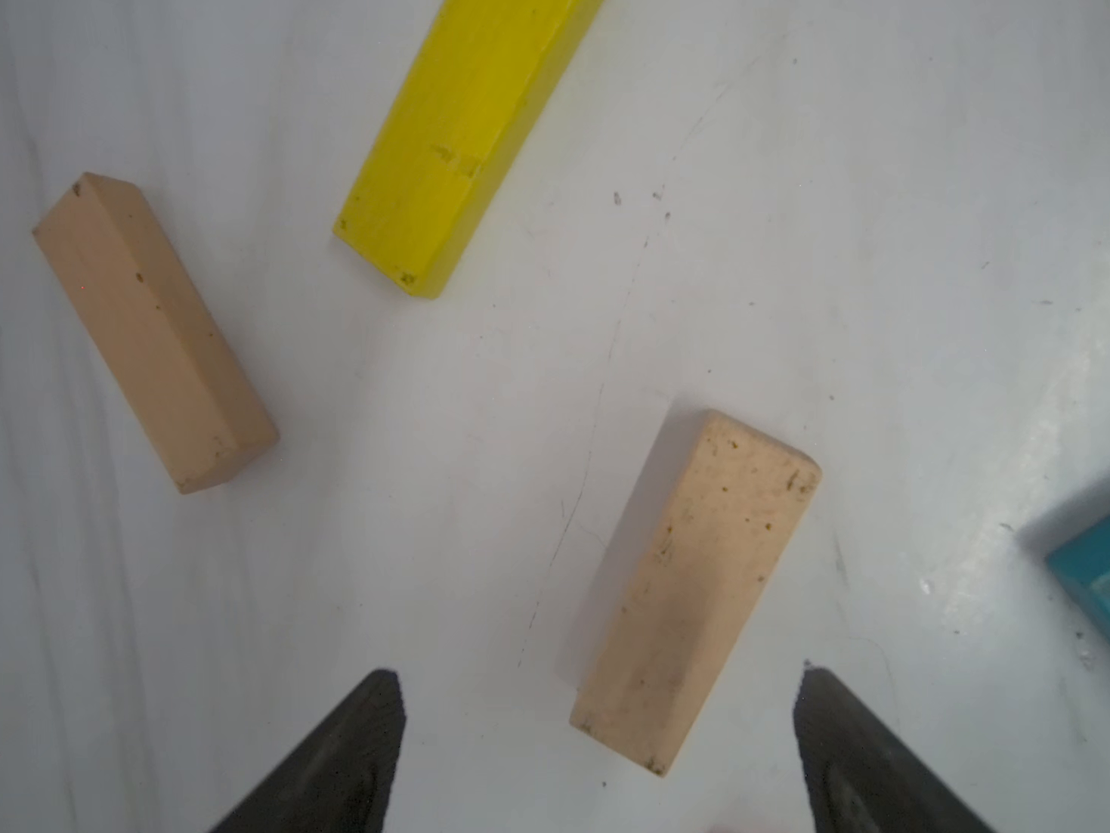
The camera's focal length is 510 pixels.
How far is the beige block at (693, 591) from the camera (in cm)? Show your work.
True span ~ 8.9 cm
Edge pixels: (616, 750), (769, 437)
Span in pixels = sqrt((769 - 616)**2 + (750 - 437)**2) = 348 px
Distance = focal length * true span / span in pixels = 510 * 8.9 / 348 = 13.0 cm
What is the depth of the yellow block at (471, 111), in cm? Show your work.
True span ~ 3.1 cm
Edge pixels: (407, 76), (523, 140)
Span in pixels = sqrt((523 - 407)**2 + (140 - 76)**2) = 132 px
Distance = focal length * true span / span in pixels = 510 * 3.1 / 132 = 12.0 cm
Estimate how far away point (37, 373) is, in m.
0.177
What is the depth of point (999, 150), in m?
0.115
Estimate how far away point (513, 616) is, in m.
0.153
